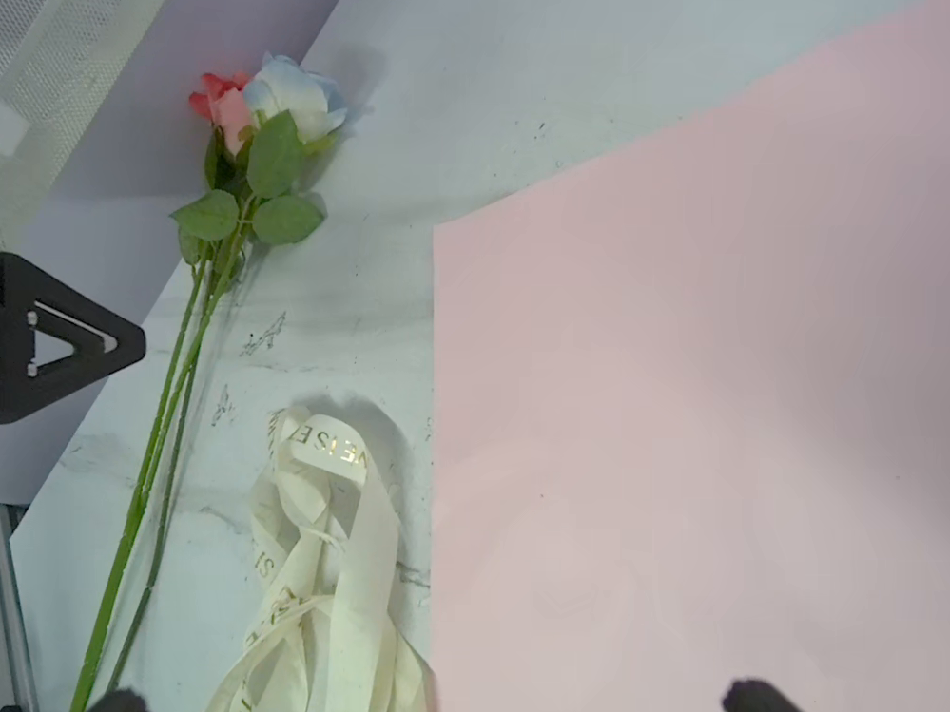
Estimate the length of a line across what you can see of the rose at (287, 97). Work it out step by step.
Actual span ≈ 7.0 cm
Edge pixels: (251, 79), (341, 124)
Apparent span = √((341 − 251)² + (124 − 79)²) = 101 px
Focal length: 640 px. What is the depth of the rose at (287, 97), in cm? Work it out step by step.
Depth = focal length × actual span / apparent span = 640 × 7.0 / 101 = 44.4 cm
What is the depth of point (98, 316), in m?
0.303
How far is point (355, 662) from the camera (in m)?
0.280
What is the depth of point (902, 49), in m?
0.248
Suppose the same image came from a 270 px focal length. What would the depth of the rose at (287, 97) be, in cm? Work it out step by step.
Depth = focal length × actual span / apparent span = 270 × 7.0 / 101 = 18.7 cm
